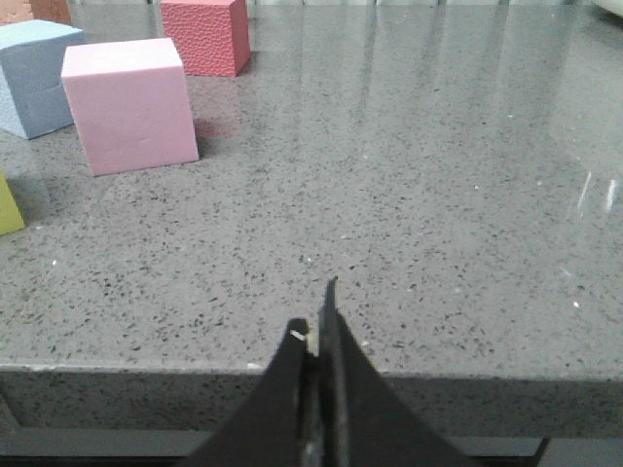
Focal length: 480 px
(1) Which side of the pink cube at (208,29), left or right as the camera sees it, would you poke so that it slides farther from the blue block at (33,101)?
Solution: left
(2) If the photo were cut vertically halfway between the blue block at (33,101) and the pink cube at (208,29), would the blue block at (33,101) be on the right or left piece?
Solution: left
